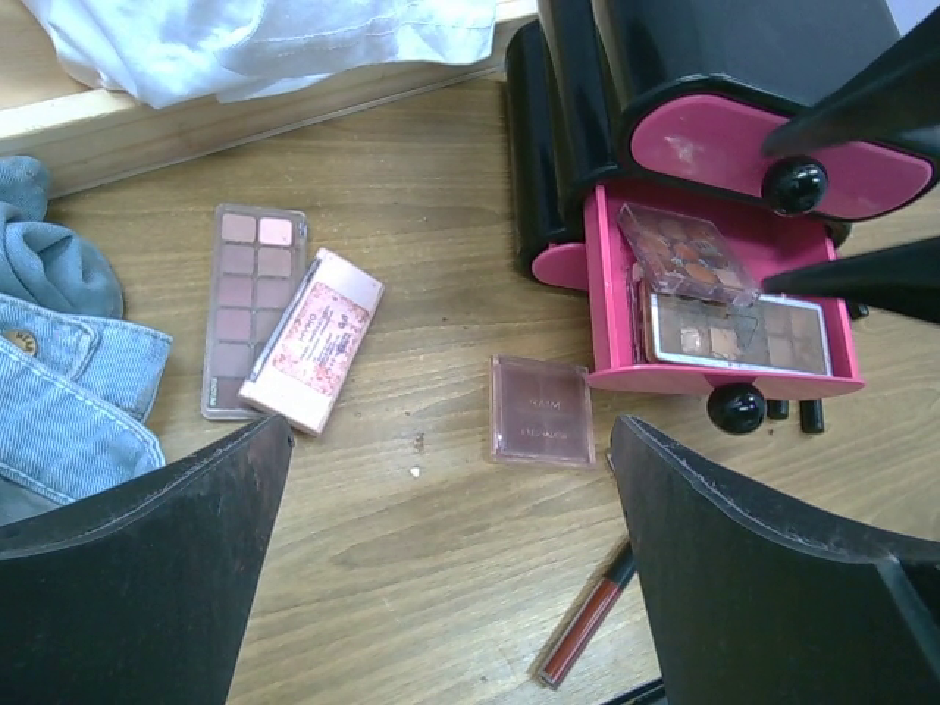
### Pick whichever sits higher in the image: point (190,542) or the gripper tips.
The gripper tips

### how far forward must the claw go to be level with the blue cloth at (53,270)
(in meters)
0.123 m

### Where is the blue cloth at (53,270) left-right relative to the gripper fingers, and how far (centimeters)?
19.2 cm to the left

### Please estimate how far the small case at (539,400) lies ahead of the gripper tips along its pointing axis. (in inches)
5.2 in

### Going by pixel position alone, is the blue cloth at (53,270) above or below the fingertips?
Above

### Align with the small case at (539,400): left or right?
Right

